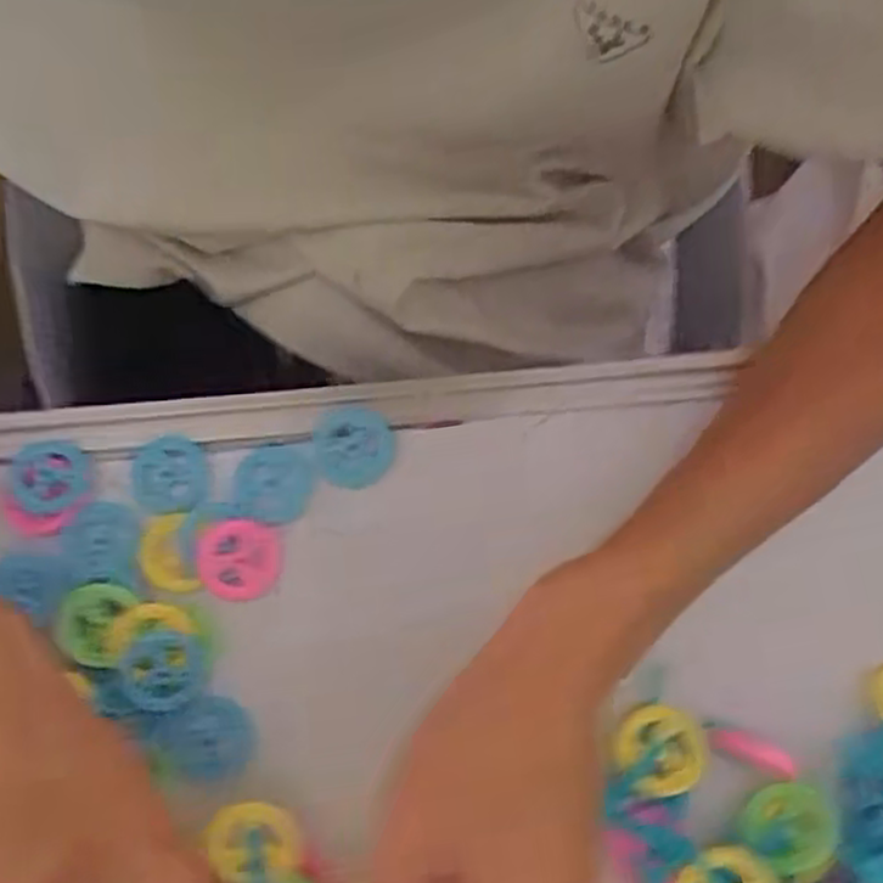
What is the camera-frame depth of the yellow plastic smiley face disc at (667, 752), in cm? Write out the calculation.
Edge pixels: (611, 750), (708, 750)
Actual size across the line of sight ~ 3.4 cm
Size in pixels = 708 - 611 = 97 px
Focal length ~ 940 px
Distance from the camera = focal length * actual size / size in pixels = 940 * 3.4 / 97 = 32.9 cm
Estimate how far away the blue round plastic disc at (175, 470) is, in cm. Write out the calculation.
Edge pixels: (170, 435), (170, 513)
Actual size across the line of sight ~ 3.0 cm
Size in pixels = 513 - 435 = 78 px
Distance from the camera = focal length * actual size / size in pixels = 940 * 3.0 / 78 = 36.2 cm
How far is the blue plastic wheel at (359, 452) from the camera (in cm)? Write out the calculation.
Edge pixels: (313, 447), (396, 447)
Actual size across the line of sight ~ 3.2 cm
Size in pixels = 396 - 313 = 83 px
Distance from the camera = focal length * actual size / size in pixels = 940 * 3.2 / 83 = 36.2 cm
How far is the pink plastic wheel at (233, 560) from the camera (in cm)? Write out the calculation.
Edge pixels: (195, 560), (282, 560)
Actual size across the line of sight ~ 3.2 cm
Size in pixels = 282 - 195 = 87 px
Distance from the camera = focal length * actual size / size in pixels = 940 * 3.2 / 87 = 34.6 cm
